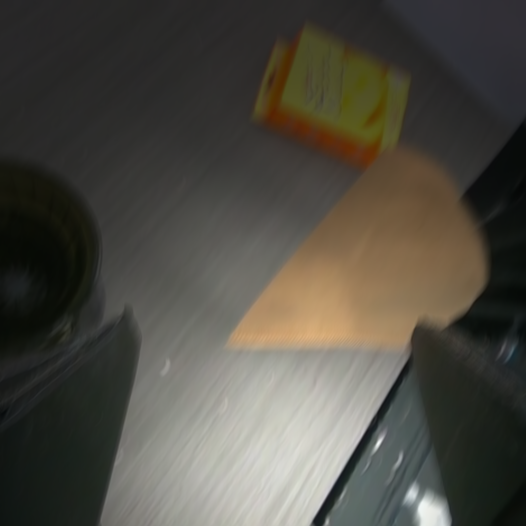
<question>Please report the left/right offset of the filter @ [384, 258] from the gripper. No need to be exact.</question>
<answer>Right: 4 centimetres.</answer>
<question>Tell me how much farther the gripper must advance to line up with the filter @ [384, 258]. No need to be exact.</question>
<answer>4 centimetres.</answer>
